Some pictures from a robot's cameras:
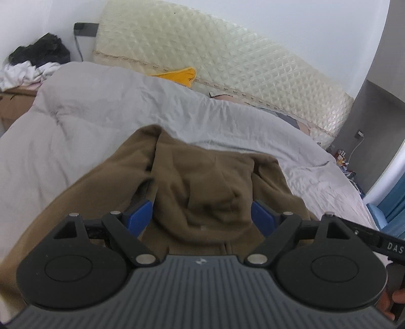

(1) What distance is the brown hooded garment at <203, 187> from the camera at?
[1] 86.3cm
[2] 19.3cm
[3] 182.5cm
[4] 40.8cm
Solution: [4] 40.8cm
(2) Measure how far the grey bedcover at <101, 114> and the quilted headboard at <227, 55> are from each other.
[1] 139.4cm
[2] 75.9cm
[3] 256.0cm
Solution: [2] 75.9cm
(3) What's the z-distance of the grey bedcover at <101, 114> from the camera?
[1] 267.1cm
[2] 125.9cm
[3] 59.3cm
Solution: [3] 59.3cm
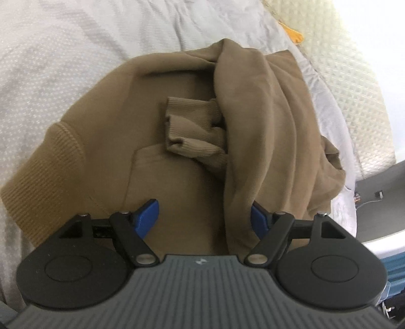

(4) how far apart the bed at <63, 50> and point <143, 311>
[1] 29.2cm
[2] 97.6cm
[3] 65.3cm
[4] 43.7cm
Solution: [1] 29.2cm
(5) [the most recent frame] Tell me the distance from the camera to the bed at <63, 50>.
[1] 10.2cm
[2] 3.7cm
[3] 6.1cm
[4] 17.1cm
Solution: [4] 17.1cm
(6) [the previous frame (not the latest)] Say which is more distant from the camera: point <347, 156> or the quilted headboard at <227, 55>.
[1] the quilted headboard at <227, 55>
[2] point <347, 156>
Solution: [2] point <347, 156>
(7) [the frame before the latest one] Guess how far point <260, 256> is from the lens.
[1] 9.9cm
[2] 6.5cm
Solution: [2] 6.5cm
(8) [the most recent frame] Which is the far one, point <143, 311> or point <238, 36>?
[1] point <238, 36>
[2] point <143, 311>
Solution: [1] point <238, 36>
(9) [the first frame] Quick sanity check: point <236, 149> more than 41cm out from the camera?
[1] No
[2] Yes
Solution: [2] Yes
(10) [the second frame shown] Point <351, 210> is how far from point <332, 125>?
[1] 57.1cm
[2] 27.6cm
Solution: [1] 57.1cm
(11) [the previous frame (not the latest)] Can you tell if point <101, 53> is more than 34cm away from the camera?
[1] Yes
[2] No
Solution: [1] Yes
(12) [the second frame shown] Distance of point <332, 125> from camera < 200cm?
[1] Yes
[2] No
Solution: [1] Yes
